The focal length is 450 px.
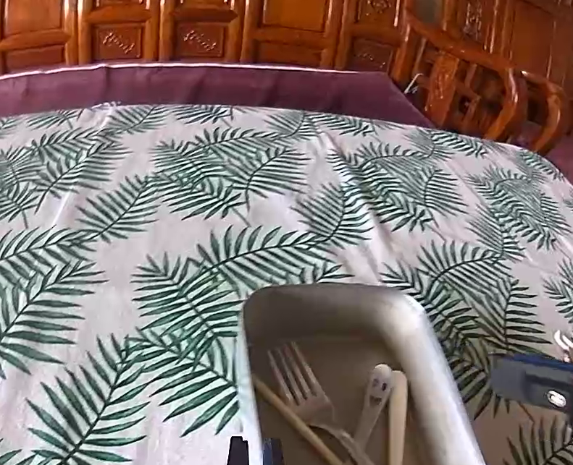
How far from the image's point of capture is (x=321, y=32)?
1.183 m

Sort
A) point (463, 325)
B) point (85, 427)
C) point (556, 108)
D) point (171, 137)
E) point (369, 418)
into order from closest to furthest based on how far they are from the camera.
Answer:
point (85, 427) < point (369, 418) < point (463, 325) < point (171, 137) < point (556, 108)

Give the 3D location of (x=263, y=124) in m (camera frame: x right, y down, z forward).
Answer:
(-0.029, -0.147, 0.586)

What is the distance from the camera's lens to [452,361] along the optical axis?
0.321 meters

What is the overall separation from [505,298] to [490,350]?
0.266ft

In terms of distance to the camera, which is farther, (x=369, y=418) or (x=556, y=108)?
(x=556, y=108)

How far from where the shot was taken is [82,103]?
2.780ft

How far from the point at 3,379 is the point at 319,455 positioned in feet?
0.698

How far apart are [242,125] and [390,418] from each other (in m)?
0.423

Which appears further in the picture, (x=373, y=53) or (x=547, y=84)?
(x=373, y=53)

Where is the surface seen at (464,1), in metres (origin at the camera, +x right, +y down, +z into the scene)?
(0.555, -0.764, 1.203)

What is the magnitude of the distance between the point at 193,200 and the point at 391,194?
0.725ft

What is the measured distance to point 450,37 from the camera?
40.67 inches

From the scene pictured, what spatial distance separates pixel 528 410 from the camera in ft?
0.974

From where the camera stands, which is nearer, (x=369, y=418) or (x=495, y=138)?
(x=369, y=418)

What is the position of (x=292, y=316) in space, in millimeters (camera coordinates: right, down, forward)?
(4, 54, 286)

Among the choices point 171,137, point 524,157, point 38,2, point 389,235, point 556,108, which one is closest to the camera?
point 389,235

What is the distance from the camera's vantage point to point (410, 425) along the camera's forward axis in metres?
0.266

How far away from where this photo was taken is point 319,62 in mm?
1224

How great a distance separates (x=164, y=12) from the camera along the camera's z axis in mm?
1072

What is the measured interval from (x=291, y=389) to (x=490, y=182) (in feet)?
1.556

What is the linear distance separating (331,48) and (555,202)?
0.808 m

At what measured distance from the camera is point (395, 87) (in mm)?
1193
